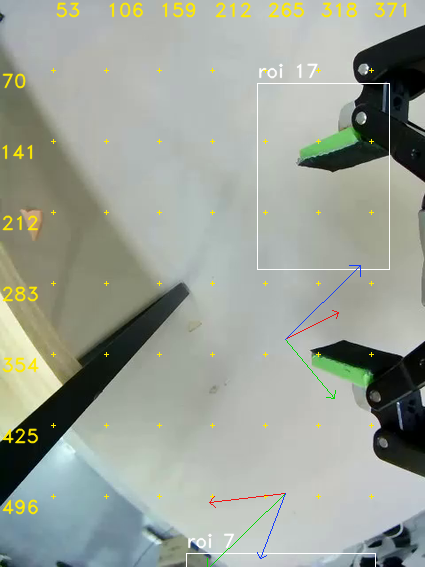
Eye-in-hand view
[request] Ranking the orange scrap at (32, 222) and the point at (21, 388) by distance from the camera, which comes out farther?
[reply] The orange scrap at (32, 222)
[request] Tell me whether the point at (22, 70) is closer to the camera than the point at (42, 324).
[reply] No
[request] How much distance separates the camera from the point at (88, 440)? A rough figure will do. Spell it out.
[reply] Thirty centimetres
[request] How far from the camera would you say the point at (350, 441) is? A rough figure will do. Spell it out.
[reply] Twenty-six centimetres
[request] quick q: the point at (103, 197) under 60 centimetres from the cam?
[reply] Yes
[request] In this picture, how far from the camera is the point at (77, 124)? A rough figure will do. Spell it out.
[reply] Twenty-four centimetres
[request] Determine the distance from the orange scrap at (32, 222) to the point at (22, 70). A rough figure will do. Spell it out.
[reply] Seventeen centimetres
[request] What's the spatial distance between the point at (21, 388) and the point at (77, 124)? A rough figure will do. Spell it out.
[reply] Twenty-three centimetres
